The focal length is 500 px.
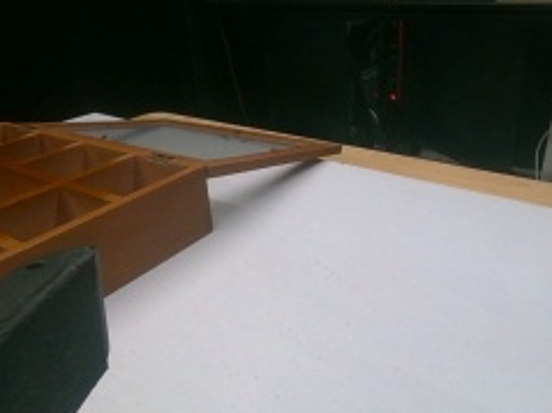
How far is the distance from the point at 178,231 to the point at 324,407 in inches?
6.72

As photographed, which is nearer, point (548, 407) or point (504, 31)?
point (548, 407)

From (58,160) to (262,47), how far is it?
1.264 m

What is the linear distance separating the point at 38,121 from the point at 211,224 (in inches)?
42.73

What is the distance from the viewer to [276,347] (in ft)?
0.829

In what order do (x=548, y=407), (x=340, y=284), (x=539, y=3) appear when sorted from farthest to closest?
(x=539, y=3) → (x=340, y=284) → (x=548, y=407)

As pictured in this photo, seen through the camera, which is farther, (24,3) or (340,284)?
(24,3)

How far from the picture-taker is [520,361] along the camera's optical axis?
0.757ft

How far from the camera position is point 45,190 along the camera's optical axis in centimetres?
32.8

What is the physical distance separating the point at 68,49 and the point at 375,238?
1217mm

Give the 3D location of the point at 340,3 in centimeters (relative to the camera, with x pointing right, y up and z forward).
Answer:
(16.6, 51.6, 129.2)

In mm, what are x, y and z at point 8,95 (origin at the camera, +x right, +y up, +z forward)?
(-627, 259, 1205)

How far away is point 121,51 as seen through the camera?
145.2 centimetres

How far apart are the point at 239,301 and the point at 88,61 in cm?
126.3

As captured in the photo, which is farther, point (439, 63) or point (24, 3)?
point (439, 63)

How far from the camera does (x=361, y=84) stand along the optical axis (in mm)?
2073

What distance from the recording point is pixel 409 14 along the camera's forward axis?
119.9 cm

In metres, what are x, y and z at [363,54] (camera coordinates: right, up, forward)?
(0.384, 0.662, 2.201)

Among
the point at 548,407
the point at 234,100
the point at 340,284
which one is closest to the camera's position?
the point at 548,407

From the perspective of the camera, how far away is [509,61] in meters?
1.722

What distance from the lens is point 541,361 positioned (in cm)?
23.0

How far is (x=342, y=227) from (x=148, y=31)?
134.2cm

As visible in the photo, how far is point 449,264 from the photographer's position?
0.313 m
